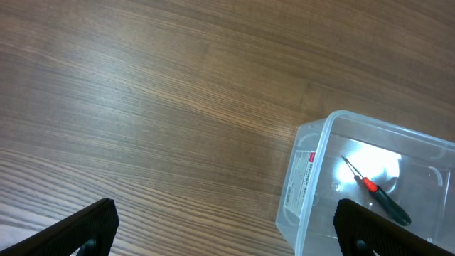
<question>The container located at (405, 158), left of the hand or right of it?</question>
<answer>right</answer>
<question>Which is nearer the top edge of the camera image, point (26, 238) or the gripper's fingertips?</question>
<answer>the gripper's fingertips</answer>
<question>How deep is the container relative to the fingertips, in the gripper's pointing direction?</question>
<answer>25.1 cm</answer>
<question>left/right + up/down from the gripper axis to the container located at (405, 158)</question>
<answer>29.7 cm to the right and 14.1 cm down</answer>
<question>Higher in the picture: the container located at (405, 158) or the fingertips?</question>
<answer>the container located at (405, 158)</answer>
